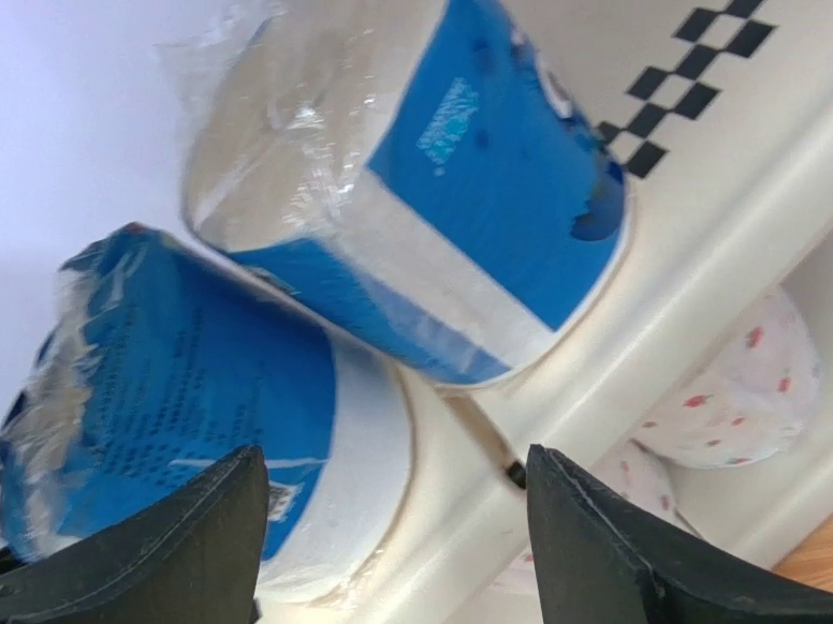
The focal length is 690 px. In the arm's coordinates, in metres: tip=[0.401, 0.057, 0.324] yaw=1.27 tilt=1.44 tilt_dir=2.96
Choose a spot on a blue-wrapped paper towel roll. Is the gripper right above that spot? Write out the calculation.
Blue-wrapped paper towel roll: at (407, 186)
Going straight down, the gripper lands at: (570, 541)
Error right in the image ≈ 0.020 m (as if seen from straight overhead; perspective puts the point's pixel left of the landing spot)
Error up in the image ≈ 0.054 m
Image right, in the arm's axes = (cos(yaw), sin(yaw)) = (cos(1.27), sin(1.27)) = (0.296, 0.955)
Image up, in the arm's axes = (-sin(yaw), cos(yaw)) = (-0.955, 0.296)
Move = error right * image right + error up * image up = 0.020 * (0.296, 0.955) + 0.054 * (-0.955, 0.296) = (-0.046, 0.035) m
Target = tip + move = (0.401, 0.057) + (-0.046, 0.035) = (0.355, 0.092) m
Distance to move = sqrt((-0.046)^2 + 0.035^2) = 0.058 m
Lined up (within 0.02 m)? 0.058 >= 0.02, so no
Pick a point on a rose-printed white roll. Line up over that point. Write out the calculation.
Rose-printed white roll: at (727, 421)
Going straight down, the gripper lands at: (570, 541)
Error right in the image ≈ 0.018 m
Error up in the image ≈ 0.083 m
Image right, in the arm's axes = (cos(yaw), sin(yaw)) = (cos(1.27), sin(1.27)) = (0.296, 0.955)
Image up, in the arm's axes = (-sin(yaw), cos(yaw)) = (-0.955, 0.296)
Move = error right * image right + error up * image up = 0.018 * (0.296, 0.955) + 0.083 * (-0.955, 0.296) = (-0.074, 0.042) m
Target = tip + move = (0.401, 0.057) + (-0.074, 0.042) = (0.327, 0.099) m
Distance to move = sqrt((-0.074)^2 + 0.042^2) = 0.085 m
Lined up before moving (within 0.02 m)? 0.085 >= 0.02, so no
